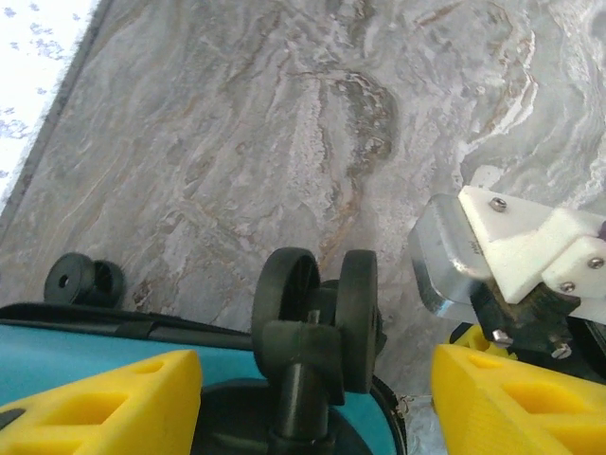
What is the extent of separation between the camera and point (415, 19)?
1.246 feet

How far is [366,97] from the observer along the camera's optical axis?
36.8 cm

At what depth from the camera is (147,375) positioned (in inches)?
2.98

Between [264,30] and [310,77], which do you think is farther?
[264,30]

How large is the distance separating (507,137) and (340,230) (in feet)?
0.548

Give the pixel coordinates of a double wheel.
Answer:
(318, 318)

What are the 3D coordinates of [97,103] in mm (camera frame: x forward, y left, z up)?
(459, 263, 155)

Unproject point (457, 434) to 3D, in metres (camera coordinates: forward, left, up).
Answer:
(0.078, -0.032, -0.044)

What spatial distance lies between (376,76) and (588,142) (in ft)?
0.639

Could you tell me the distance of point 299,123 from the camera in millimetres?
378

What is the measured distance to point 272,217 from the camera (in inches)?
13.99

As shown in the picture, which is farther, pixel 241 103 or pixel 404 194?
pixel 241 103

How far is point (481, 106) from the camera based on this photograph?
1.102ft

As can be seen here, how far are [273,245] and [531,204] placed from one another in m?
0.242

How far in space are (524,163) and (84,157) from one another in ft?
1.532

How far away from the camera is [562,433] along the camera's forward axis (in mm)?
56

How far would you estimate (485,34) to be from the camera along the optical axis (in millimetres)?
356

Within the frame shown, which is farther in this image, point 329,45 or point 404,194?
point 329,45
